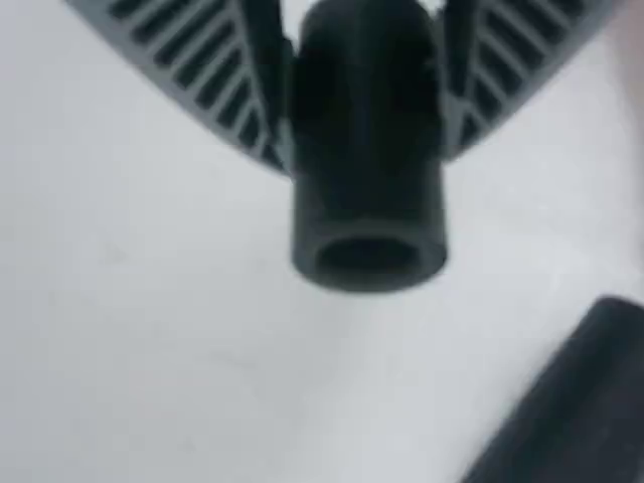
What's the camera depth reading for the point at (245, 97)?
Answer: 3.2 inches
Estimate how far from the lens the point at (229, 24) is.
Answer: 2.7 inches
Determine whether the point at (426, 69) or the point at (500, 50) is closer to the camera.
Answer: the point at (500, 50)
